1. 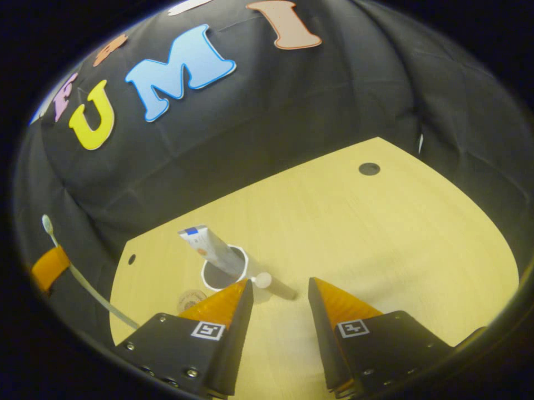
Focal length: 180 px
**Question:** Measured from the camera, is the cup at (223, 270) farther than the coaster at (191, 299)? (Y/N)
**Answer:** N

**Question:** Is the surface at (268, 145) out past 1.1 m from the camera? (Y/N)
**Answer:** N

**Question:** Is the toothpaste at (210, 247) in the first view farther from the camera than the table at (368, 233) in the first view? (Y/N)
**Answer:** N

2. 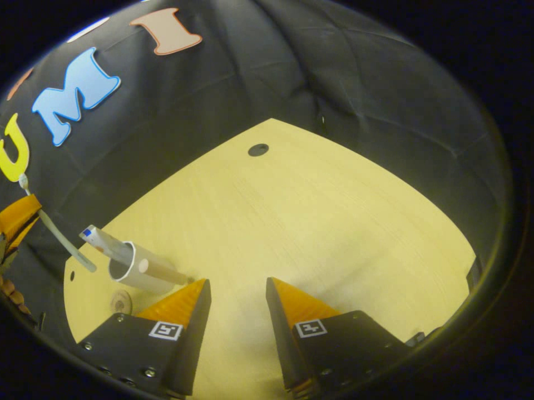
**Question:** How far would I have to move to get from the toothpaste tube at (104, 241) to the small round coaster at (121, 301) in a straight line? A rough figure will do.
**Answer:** approx. 0.21 m

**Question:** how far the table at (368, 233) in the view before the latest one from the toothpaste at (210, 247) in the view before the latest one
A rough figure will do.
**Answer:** approx. 0.26 m

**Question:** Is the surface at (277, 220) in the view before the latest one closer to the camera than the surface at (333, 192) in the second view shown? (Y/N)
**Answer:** N

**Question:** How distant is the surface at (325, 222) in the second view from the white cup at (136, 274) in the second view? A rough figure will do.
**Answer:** approx. 0.30 m

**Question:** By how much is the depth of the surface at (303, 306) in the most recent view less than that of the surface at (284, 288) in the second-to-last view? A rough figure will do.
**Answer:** 0.10 m

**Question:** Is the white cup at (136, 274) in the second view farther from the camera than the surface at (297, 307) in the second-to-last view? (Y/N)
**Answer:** N

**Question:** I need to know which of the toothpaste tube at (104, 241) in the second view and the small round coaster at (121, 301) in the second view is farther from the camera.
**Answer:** the small round coaster

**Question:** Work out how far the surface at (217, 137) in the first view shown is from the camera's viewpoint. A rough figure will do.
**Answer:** approx. 0.52 m

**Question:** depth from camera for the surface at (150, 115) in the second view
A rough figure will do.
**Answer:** approx. 0.41 m

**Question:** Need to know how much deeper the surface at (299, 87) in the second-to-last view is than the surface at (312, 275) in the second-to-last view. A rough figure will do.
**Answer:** approx. 0.19 m

